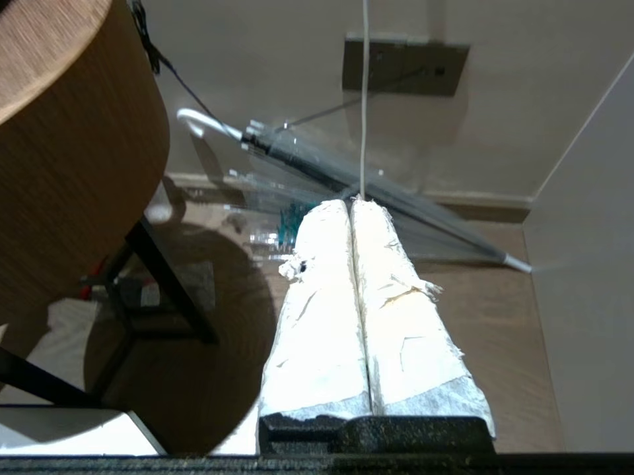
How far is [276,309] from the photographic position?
2.691 feet

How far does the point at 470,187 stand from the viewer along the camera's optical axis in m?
0.859

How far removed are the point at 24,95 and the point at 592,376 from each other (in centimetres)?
75.7

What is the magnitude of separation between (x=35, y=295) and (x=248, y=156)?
52.2 centimetres

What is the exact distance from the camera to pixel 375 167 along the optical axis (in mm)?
836

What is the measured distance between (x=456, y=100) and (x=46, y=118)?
1.918 feet

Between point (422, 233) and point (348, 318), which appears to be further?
point (422, 233)

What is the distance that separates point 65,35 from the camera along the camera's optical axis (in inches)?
11.44

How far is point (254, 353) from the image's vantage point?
76.8 cm

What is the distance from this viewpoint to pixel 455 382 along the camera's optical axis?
0.238 feet

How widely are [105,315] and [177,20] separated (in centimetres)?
54.0

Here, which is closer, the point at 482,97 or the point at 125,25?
the point at 125,25

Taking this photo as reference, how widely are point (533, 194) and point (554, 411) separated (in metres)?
0.404

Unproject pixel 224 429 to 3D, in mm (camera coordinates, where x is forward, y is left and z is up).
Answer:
(708, 155, -323)

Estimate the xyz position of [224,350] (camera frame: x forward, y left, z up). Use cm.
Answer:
(77.0, 16.8, -20.6)

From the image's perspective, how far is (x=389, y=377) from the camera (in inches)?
2.85

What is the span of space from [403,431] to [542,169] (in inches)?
33.33

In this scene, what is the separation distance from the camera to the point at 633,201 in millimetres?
564

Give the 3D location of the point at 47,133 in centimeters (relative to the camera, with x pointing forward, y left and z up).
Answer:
(26.7, 17.1, 6.6)

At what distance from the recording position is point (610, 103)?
62.5 centimetres

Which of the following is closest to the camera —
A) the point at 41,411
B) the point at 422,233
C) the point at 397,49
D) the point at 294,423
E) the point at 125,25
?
the point at 294,423

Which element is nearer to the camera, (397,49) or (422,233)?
(397,49)

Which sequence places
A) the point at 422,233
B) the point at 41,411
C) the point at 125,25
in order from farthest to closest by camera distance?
the point at 422,233, the point at 41,411, the point at 125,25
